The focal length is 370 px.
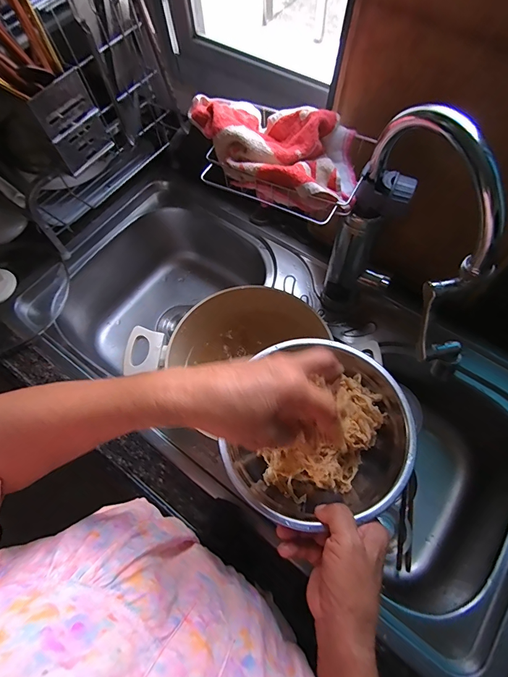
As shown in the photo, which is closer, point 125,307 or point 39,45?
point 39,45

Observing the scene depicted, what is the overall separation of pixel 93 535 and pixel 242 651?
0.134 m

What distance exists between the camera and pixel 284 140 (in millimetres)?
432

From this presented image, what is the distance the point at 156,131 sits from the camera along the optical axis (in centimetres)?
69.8

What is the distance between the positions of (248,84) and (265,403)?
62.6cm

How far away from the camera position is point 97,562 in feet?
0.791

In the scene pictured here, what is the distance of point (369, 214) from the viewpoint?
428 mm

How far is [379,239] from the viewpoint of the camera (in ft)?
1.695

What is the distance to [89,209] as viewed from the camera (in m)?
0.693

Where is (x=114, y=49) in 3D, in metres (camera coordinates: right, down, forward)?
(-0.195, -0.405, 0.515)

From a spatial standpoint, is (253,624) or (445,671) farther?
(445,671)

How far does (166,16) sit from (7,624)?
73.3 centimetres

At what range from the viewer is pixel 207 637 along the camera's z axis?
24.7cm

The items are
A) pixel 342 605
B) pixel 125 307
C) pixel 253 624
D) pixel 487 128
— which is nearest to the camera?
pixel 342 605

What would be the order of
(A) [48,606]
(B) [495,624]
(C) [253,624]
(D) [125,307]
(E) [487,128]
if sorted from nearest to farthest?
1. (A) [48,606]
2. (C) [253,624]
3. (E) [487,128]
4. (B) [495,624]
5. (D) [125,307]

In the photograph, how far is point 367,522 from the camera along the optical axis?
0.313 meters

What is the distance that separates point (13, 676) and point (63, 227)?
2.127 feet

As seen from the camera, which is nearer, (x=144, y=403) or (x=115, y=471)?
(x=144, y=403)

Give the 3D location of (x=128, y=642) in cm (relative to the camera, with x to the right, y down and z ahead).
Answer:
(-7.1, 17.2, 20.8)

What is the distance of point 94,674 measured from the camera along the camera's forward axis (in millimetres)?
183

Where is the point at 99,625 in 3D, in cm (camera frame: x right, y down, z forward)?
(-8.6, 16.0, 20.5)

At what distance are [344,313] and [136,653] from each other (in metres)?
0.510

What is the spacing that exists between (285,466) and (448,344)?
0.200 metres
